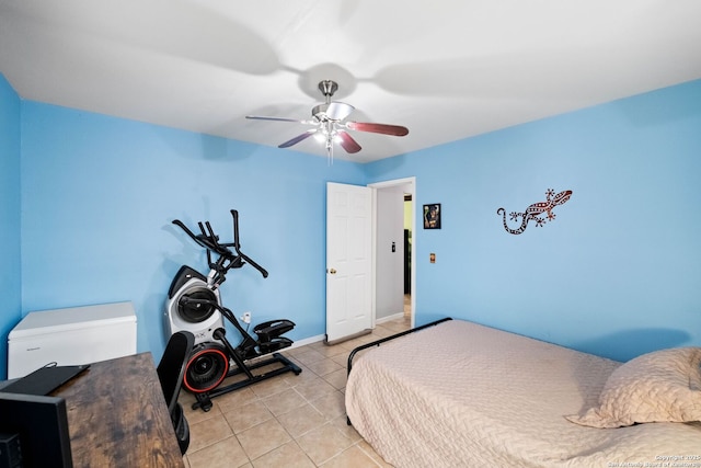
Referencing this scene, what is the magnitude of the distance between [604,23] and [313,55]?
4.82 ft

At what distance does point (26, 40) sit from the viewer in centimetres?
153

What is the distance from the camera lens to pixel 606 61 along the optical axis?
1751 mm

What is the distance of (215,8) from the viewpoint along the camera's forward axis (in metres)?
1.33

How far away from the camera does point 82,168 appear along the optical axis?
2.45m

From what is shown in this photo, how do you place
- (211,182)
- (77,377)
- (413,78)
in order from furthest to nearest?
(211,182) > (413,78) > (77,377)

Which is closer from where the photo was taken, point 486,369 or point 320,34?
point 320,34

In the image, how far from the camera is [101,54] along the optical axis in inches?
65.3

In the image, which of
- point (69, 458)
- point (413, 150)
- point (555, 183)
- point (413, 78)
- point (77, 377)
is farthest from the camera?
point (413, 150)

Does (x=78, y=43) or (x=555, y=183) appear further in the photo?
(x=555, y=183)

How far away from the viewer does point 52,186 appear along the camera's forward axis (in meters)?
2.34

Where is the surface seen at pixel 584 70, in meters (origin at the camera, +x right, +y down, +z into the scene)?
(1.48, -1.03, 1.84)

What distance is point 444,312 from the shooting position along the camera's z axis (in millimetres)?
3459

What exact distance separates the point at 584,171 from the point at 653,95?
62 cm

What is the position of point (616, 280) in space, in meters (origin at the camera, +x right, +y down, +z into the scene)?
(2.08, 0.36, 2.28)

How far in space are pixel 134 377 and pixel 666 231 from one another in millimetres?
3438

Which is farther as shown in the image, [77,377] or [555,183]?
[555,183]

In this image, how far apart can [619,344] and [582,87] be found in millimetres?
1966

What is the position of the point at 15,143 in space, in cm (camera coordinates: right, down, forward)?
(-246, -67, 214)

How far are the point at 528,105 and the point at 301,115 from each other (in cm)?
187

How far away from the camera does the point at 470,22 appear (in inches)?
55.4

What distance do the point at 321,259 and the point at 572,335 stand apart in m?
2.77

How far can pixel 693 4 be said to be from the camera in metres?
1.30
